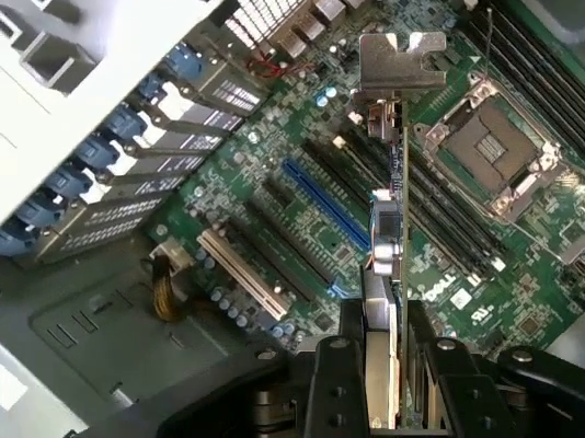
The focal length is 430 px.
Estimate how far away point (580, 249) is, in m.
0.269
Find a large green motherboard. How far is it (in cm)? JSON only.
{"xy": [522, 296], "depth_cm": 32.6}
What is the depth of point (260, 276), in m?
0.327
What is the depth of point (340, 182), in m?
0.315
